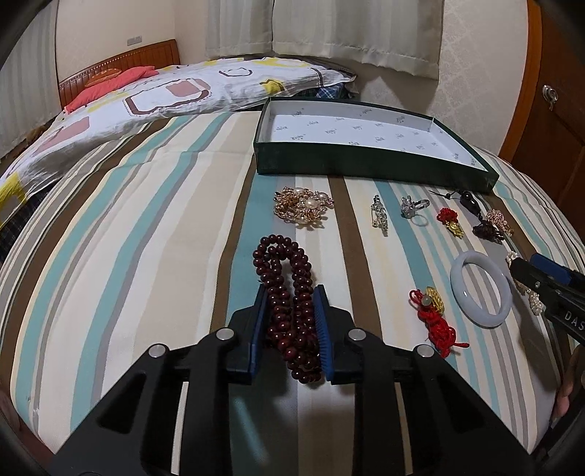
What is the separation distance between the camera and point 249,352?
0.067 metres

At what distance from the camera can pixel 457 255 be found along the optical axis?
0.153 meters

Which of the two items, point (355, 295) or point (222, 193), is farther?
point (222, 193)

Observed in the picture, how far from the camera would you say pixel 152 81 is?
69.4 cm

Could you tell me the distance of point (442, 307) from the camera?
0.382ft

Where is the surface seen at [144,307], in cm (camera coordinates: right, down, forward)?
(-9.2, 4.4, 11.4)

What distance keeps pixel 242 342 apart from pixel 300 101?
1.231 ft

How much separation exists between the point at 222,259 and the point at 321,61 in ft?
3.634

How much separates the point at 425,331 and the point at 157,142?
39.3 cm

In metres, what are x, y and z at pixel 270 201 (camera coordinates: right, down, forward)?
(-0.018, -0.029, 0.187)

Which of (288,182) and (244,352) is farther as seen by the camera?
(288,182)

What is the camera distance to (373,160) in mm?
203

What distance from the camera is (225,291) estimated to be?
0.127 m

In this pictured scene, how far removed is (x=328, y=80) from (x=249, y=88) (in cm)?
36.3

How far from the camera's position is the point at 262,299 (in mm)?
100

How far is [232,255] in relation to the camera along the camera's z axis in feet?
0.479
